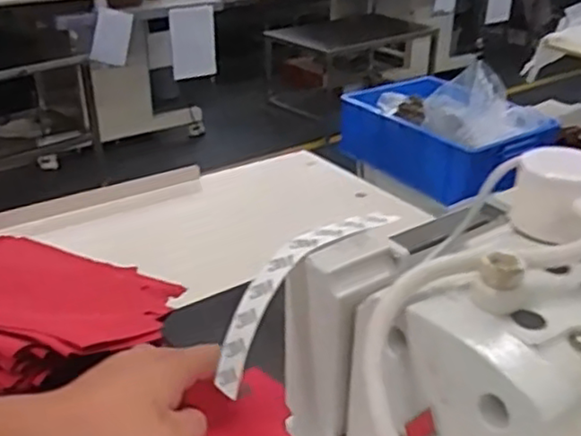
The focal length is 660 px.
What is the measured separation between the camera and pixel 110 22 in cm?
268.5

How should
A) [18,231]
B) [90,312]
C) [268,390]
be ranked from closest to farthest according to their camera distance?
1. [268,390]
2. [90,312]
3. [18,231]

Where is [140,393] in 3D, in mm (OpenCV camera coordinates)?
(-101, 118, 443)

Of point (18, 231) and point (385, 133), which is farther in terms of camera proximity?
point (385, 133)

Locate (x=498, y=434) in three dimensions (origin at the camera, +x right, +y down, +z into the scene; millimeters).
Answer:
(75, 79, 238)

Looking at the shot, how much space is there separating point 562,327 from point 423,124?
4.732ft

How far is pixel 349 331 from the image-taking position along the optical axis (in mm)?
310

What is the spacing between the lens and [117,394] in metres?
0.440

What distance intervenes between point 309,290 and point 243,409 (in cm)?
25.0

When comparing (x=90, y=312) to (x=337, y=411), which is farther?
(x=90, y=312)

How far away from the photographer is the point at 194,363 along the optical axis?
477mm

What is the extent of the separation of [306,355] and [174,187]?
2.215 ft

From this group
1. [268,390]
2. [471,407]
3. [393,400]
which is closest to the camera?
[471,407]

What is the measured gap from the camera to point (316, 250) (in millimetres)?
319

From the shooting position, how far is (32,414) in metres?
0.423

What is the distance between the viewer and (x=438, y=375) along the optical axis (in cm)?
25.6

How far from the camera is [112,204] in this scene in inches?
36.89

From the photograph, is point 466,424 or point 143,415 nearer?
point 466,424

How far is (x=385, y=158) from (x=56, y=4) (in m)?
1.451

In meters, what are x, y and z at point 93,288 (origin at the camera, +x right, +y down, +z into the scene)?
(-0.208, 0.074, 0.696)

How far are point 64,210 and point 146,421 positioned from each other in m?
0.541

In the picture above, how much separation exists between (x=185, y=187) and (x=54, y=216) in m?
0.189

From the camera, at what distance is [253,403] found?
0.536 m
